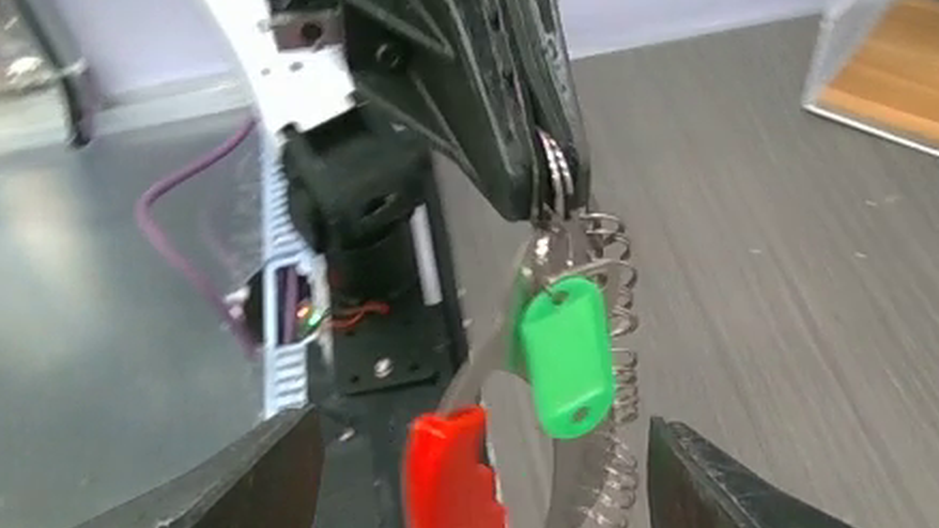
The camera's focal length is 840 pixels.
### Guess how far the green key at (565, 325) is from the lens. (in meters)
0.173

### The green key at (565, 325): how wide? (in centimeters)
1.8

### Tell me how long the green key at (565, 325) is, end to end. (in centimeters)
3.2

